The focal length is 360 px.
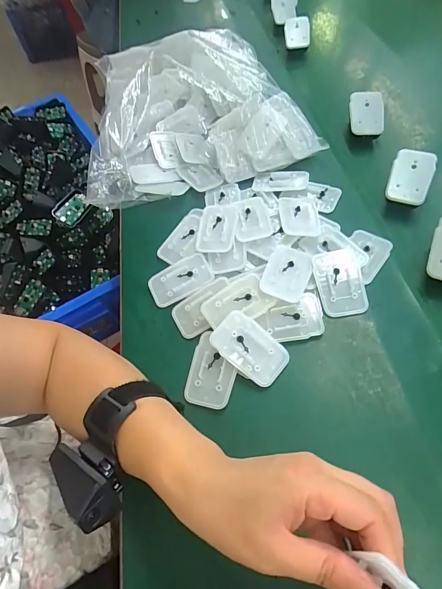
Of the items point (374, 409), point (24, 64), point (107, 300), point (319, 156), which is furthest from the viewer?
point (24, 64)

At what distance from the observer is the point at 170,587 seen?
10.01 inches

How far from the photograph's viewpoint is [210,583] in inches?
10.01

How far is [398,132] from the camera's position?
18.72 inches

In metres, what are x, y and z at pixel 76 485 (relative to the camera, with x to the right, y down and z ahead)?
(-0.099, 0.131, 0.245)

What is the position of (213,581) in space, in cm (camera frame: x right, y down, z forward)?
(-0.6, 20.2, 25.4)

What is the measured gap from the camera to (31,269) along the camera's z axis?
1.925 feet

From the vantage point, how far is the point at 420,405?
0.301 metres

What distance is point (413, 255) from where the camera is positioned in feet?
1.267

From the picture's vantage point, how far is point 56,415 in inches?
11.65

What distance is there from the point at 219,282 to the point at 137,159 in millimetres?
236

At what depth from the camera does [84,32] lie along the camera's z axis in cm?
123.1

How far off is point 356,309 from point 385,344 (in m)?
0.041

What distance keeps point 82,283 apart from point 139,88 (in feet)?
1.033

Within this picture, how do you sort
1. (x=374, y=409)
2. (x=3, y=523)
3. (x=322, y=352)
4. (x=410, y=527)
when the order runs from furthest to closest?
(x=322, y=352)
(x=374, y=409)
(x=410, y=527)
(x=3, y=523)

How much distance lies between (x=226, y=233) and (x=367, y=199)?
0.175 meters

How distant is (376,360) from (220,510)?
7.76 inches

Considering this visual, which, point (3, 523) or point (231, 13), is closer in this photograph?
point (3, 523)

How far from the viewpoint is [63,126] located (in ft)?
2.427

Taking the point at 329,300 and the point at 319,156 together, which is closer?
the point at 329,300

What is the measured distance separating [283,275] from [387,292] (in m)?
0.104

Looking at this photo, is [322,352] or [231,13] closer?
[322,352]

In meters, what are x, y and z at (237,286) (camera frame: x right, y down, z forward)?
(0.016, -0.008, 0.362)
